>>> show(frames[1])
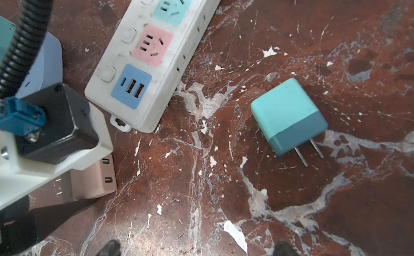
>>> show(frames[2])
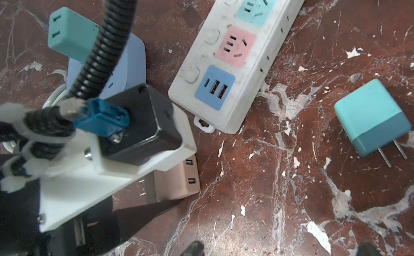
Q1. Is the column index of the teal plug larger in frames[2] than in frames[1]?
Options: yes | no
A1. yes

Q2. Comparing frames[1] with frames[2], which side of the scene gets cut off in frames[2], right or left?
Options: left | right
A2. right

